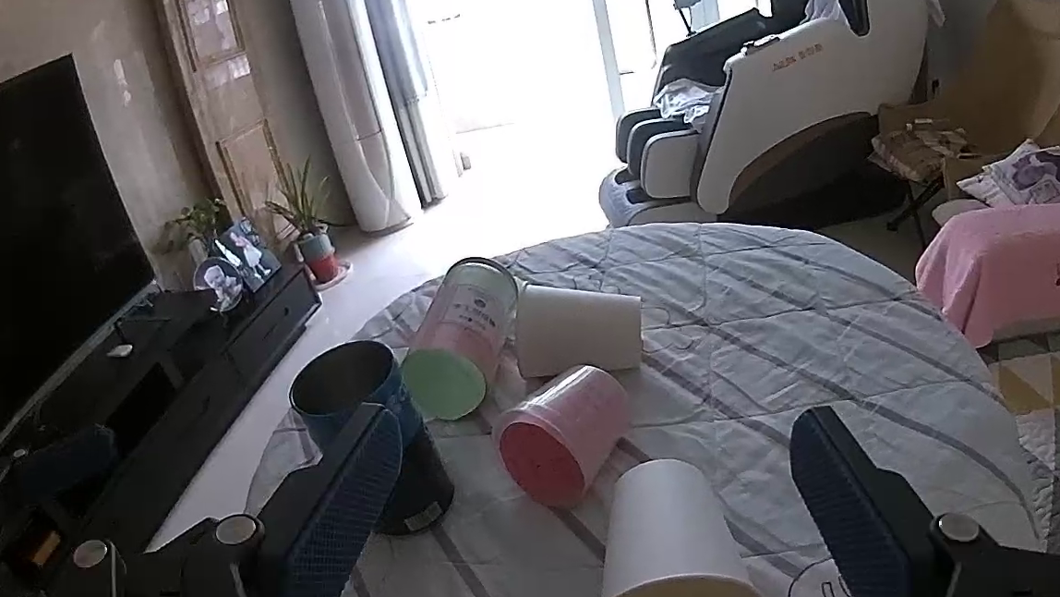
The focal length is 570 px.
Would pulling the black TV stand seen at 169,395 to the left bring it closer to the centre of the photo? no
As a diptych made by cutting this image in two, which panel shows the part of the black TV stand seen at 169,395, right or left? left
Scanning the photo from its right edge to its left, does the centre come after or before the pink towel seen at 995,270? after
